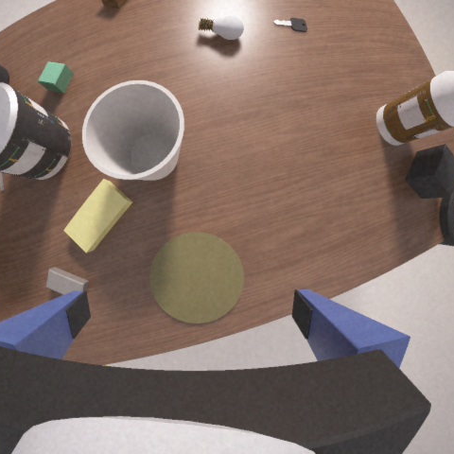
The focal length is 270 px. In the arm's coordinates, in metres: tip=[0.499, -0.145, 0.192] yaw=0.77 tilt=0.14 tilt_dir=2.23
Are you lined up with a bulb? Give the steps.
Bulb: at (223, 26)
Spot straight below the gripper: (194, 257)
Error right in the picture ≈ 0.033 m
Error up in the picture ≈ 0.248 m
Picture right, in the arm's axes = (cos(yaw), sin(yaw)) = (cos(0.77), sin(0.77)) = (0.718, 0.696)
Picture up, in the arm's axes = (-sin(yaw), cos(yaw)) = (-0.696, 0.718)
Move = error right × picture right + error up × picture up = 0.033 × (0.718, 0.696) + 0.248 × (-0.696, 0.718) = (-0.149, 0.201) m
New position = tip + move = (0.499, -0.145) + (-0.149, 0.201) = (0.350, 0.056) m
Length of the move = √((-0.149)² + 0.201²) = 0.250 m
Lined up (within 0.02 m)? 0.250 ≥ 0.02, so no
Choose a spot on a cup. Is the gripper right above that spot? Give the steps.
Cup: at (134, 131)
Spot straight below the gripper: (194, 257)
Error right in the picture ≈ -0.056 m
Error up in the picture ≈ 0.124 m
Picture right, in the arm's axes = (cos(yaw), sin(yaw)) = (cos(0.77), sin(0.77)) = (0.718, 0.696)
Picture up, in the arm's axes = (-sin(yaw), cos(yaw)) = (-0.696, 0.718)
Move = error right × picture right + error up × picture up = -0.056 × (0.718, 0.696) + 0.124 × (-0.696, 0.718) = (-0.127, 0.050) m
New position = tip + move = (0.499, -0.145) + (-0.127, 0.050) = (0.372, -0.095) m
Length of the move = √((-0.127)² + 0.050²) = 0.136 m
Lined up (within 0.02 m)? 0.136 ≥ 0.02, so no
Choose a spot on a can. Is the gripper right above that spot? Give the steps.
Can: at (12, 134)
Spot straight below the gripper: (194, 257)
Error right in the picture ≈ -0.137 m
Error up in the picture ≈ 0.108 m
Picture right, in the arm's axes = (cos(yaw), sin(yaw)) = (cos(0.77), sin(0.77)) = (0.718, 0.696)
Picture up, in the arm's axes = (-sin(yaw), cos(yaw)) = (-0.696, 0.718)
Move = error right × picture right + error up × picture up = -0.137 × (0.718, 0.696) + 0.108 × (-0.696, 0.718) = (-0.174, -0.018) m
New position = tip + move = (0.499, -0.145) + (-0.174, -0.018) = (0.325, -0.163) m
Length of the move = √((-0.174)² + (-0.018)²) = 0.175 m
Lined up (within 0.02 m)? 0.175 ≥ 0.02, so no
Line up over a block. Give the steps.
Block: at (97, 216)
Spot straight below the gripper: (194, 257)
Error right in the picture ≈ -0.095 m
Error up in the picture ≈ 0.043 m
Picture right, in the arm's axes = (cos(yaw), sin(yaw)) = (cos(0.77), sin(0.77)) = (0.718, 0.696)
Picture up, in the arm's axes = (-sin(yaw), cos(yaw)) = (-0.696, 0.718)
Move = error right × picture right + error up × picture up = -0.095 × (0.718, 0.696) + 0.043 × (-0.696, 0.718) = (-0.098, -0.035) m
New position = tip + move = (0.499, -0.145) + (-0.098, -0.035) = (0.401, -0.180) m
Length of the move = √((-0.098)² + (-0.035)²) = 0.104 m
Lined up already (within 0.02 m)? 0.104 ≥ 0.02, so no
